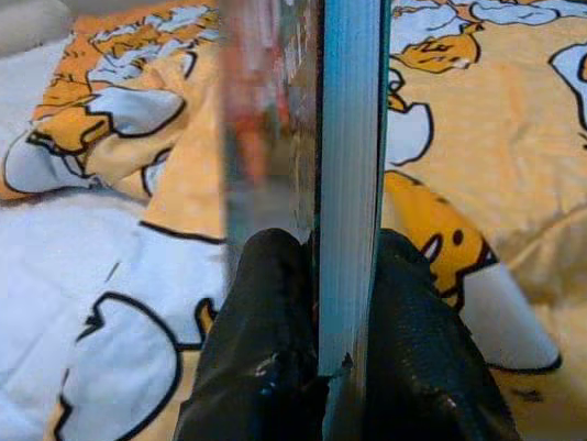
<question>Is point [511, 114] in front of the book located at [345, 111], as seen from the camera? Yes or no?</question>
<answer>no</answer>
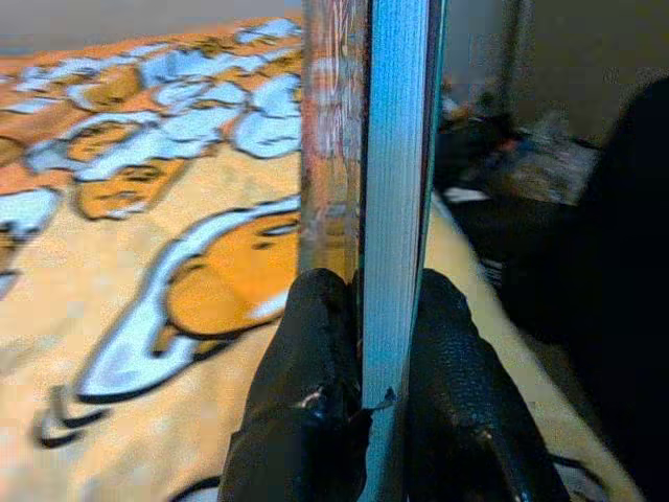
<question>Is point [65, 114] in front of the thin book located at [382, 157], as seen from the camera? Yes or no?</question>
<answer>no</answer>
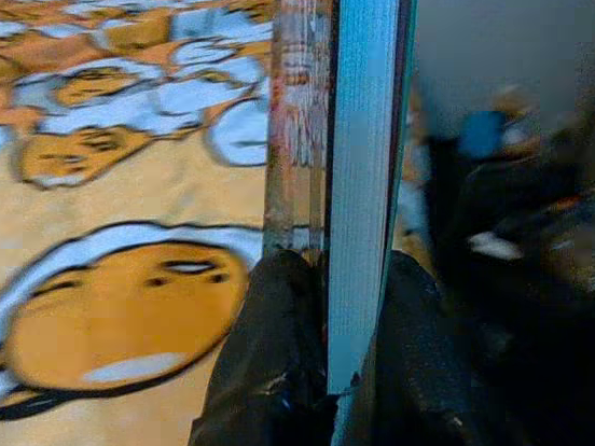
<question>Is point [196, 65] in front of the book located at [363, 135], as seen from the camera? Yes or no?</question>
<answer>no</answer>
